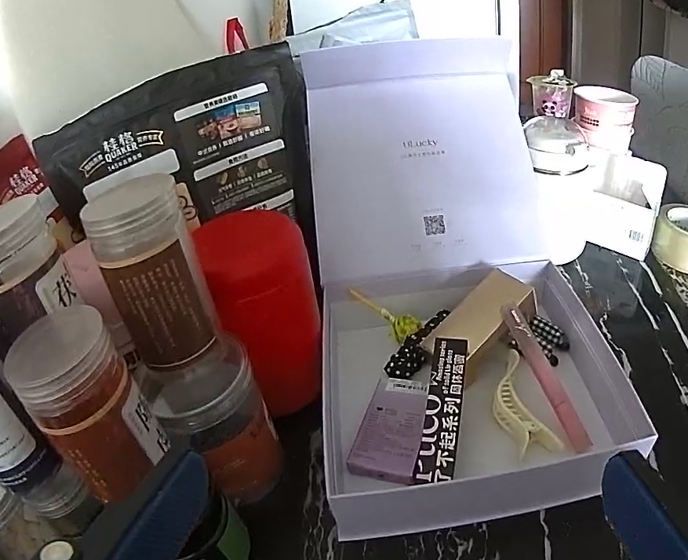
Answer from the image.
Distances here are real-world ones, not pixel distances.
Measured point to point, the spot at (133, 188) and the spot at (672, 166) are eighty-six centimetres apart.
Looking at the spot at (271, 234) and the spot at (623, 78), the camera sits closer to the spot at (271, 234).
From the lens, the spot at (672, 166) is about seventy-one centimetres away.
